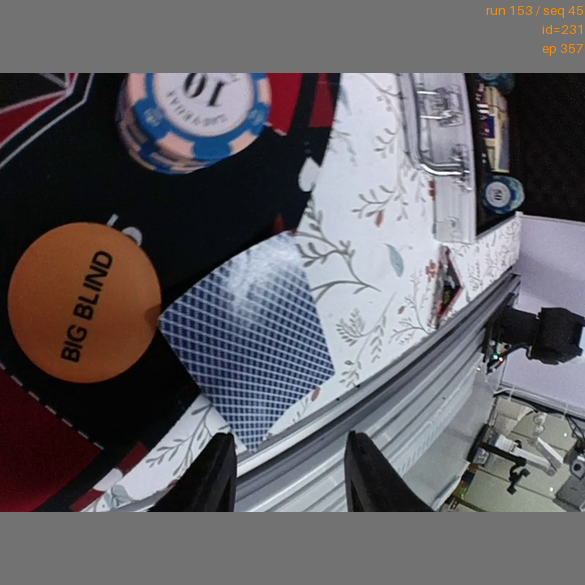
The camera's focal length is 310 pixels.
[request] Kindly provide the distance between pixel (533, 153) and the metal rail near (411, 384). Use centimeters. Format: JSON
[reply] {"answer_cm": 31.7}
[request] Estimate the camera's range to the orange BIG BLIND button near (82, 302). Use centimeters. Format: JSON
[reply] {"answer_cm": 7.7}
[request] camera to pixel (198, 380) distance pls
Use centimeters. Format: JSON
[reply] {"answer_cm": 10.2}
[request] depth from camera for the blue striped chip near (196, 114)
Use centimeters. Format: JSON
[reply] {"answer_cm": 6.6}
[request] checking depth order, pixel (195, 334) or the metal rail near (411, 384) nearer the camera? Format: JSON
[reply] {"answer": "pixel (195, 334)"}
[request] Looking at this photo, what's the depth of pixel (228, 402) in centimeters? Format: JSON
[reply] {"answer_cm": 11.6}
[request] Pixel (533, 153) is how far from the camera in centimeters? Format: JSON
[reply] {"answer_cm": 27.7}
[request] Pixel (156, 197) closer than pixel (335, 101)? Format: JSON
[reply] {"answer": true}
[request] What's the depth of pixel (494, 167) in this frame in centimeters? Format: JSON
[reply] {"answer_cm": 25.5}
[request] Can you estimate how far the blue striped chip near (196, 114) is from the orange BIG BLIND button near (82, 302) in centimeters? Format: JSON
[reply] {"answer_cm": 6.1}
